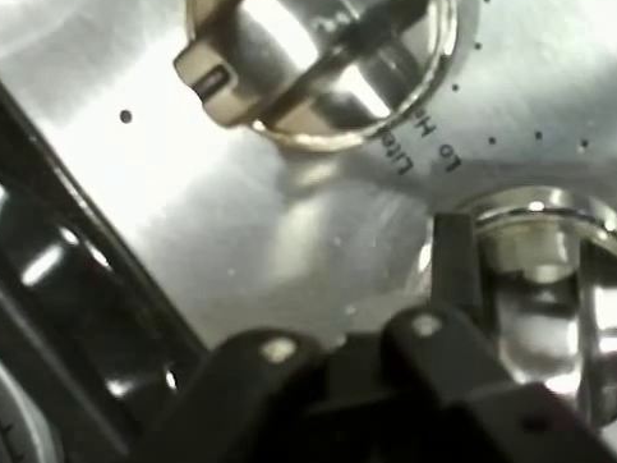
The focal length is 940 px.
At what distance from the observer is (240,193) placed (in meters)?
0.209

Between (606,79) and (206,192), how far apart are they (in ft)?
0.292

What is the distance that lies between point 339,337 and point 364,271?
17mm

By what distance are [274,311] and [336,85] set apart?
0.062 meters

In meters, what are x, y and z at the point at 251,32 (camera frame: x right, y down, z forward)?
(-0.010, -0.035, 0.165)

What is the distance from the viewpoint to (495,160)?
191 mm

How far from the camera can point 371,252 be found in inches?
8.05

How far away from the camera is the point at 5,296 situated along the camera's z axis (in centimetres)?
21.3

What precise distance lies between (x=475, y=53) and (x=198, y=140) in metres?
0.063

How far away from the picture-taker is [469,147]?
0.628ft

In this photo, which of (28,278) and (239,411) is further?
(28,278)

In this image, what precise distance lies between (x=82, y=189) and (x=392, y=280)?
71mm

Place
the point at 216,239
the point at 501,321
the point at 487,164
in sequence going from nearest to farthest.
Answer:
the point at 501,321 → the point at 487,164 → the point at 216,239

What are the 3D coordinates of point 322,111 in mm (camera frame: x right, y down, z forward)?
(3, -23, 179)

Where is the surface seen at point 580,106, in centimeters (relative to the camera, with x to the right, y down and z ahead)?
(5.5, -2.5, 18.3)

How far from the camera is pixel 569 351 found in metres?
0.165

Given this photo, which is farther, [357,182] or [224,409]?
[357,182]

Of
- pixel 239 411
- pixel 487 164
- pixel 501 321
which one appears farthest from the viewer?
pixel 487 164

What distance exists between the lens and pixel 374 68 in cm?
17.2

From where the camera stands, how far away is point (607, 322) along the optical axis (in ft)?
0.563

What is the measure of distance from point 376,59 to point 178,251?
0.070 meters

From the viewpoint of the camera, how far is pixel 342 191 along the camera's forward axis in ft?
0.663
